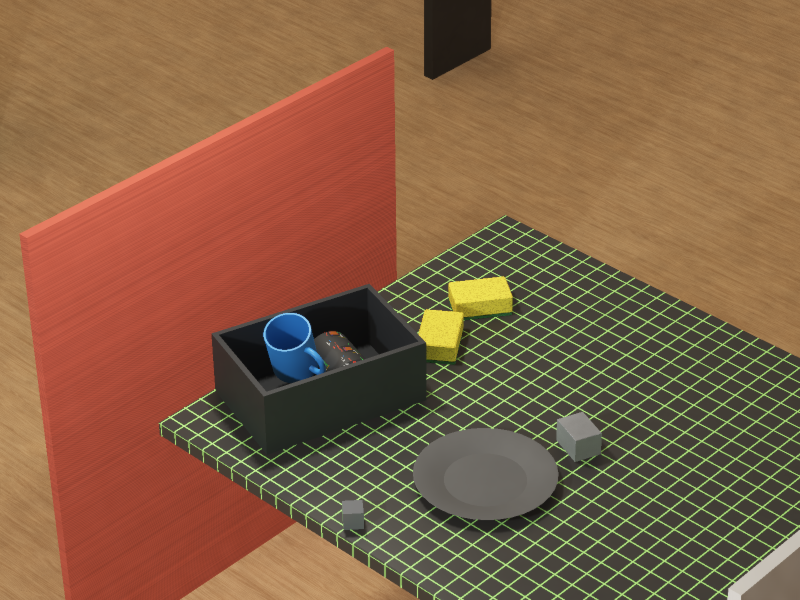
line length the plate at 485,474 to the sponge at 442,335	1 foot
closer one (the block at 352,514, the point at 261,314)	the block at 352,514
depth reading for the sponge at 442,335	13 feet
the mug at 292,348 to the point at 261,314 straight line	2 feet
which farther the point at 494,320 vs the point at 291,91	the point at 291,91
